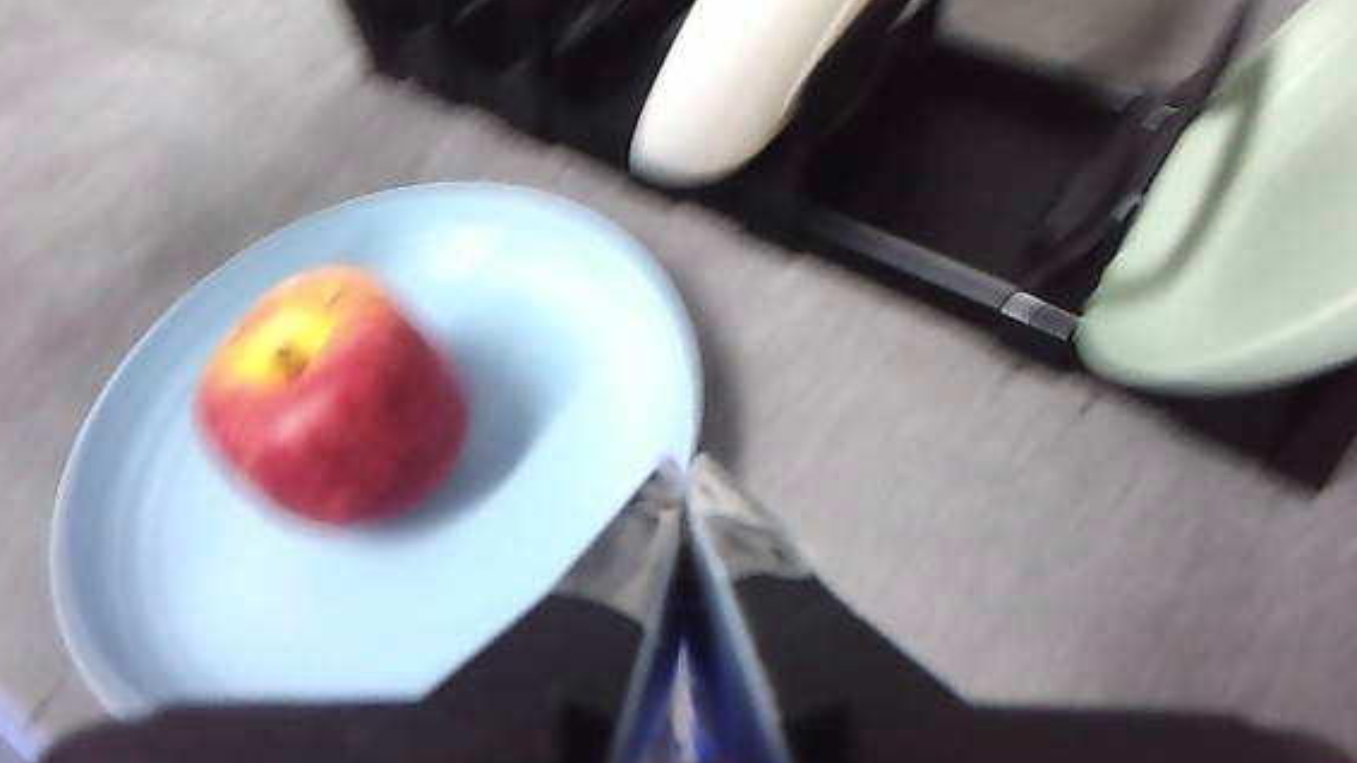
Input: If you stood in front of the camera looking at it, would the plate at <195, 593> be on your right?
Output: Yes
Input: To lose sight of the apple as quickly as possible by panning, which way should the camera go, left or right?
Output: Right
